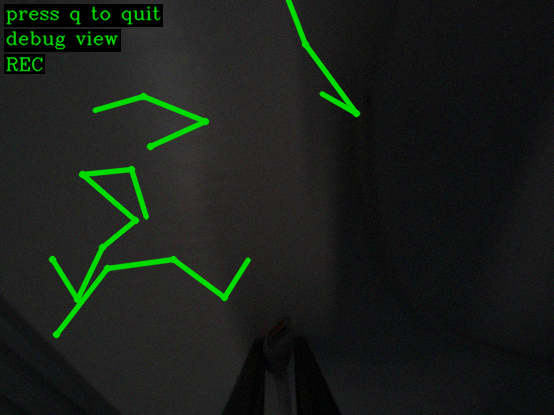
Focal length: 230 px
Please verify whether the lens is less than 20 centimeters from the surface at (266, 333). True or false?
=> true
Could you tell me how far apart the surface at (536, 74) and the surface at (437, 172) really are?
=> My estimate is 2.5 centimeters.
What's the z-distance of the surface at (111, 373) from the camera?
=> The camera is 10.5 centimeters from the surface at (111, 373).
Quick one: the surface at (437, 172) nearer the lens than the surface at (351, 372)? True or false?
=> true
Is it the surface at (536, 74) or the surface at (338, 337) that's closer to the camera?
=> The surface at (536, 74) sits closer.
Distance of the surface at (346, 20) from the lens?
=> Close to 4.6 centimeters.
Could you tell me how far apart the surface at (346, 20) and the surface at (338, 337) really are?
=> The distance is about 9.6 centimeters.
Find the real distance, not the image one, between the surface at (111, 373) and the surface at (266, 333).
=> Roughly 7.8 centimeters in a straight line.
